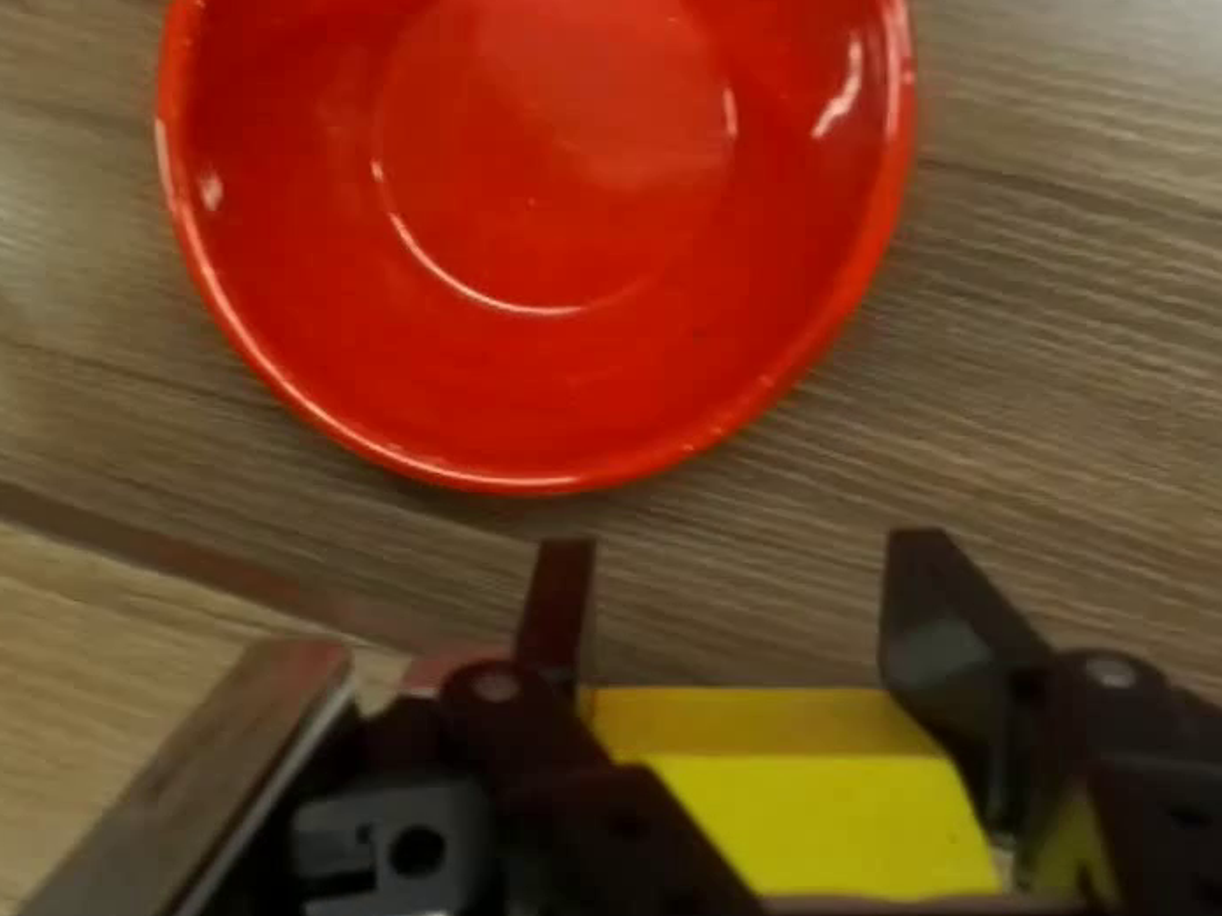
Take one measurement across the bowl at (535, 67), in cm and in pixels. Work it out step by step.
Physical size ≈ 15.5 cm
Edges: (160, 169), (906, 169)
Apparent size = 906 - 160 = 746 px
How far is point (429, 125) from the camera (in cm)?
32.3
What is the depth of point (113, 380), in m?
0.355
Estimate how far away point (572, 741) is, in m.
0.114
